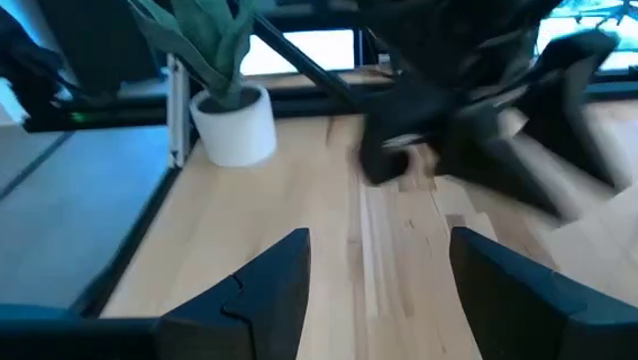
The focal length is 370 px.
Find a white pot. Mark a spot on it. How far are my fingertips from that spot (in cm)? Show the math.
Where the fingertips would meet: at (387, 241), depth ≈ 10.9 cm
White pot: at (236, 132), depth ≈ 44.3 cm
Forward = object depth - fingertip depth = 44.3 - 10.9 = 33.4 cm
Right of the fingertips ≈ -15.2 cm
Down from the fingertips ≈ -7.6 cm
Straight-line distance = √(forward² + right² + down²) = √(33.4² + (-15.2)² + (-7.6)²) = 37.5 cm
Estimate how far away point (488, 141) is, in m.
0.18
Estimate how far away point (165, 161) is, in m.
0.49
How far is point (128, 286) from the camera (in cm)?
33.3
